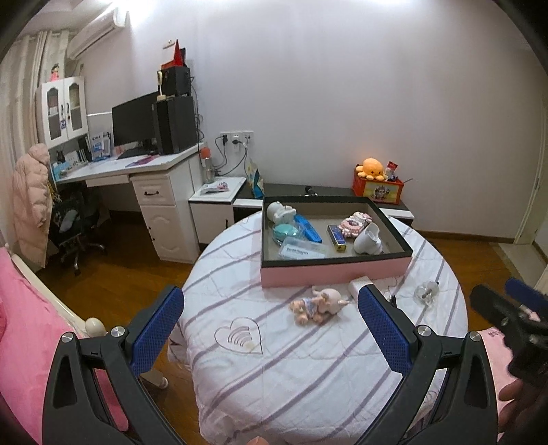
- Range to the white desk at pixel (x=137, y=171) (millimeters)?
- 1040 millimetres.
- How far does the round table at pixel (x=274, y=376) lie from the point of view of this shot (millimeters)?
- 214 millimetres.
- need distance the pink-sided tray at pixel (x=334, y=272) to the white desk at pixel (x=137, y=171)
Measure in millimeters.
- 1195 millimetres.
- Estimate the camera's range to the blue case at pixel (x=308, y=229). Measure in millimeters.
- 459 millimetres.
- Can you tell how far the pink-sided tray at pixel (x=334, y=272) is from the camera (millimeters)?
- 332 millimetres.
- Which one is deeper in the image, the spot at pixel (x=278, y=99) or the white cup at pixel (x=368, y=239)?
- The spot at pixel (x=278, y=99).
- Is the spot at pixel (x=360, y=216) or is the spot at pixel (x=413, y=101) the farther one from the camera?
- The spot at pixel (x=413, y=101).
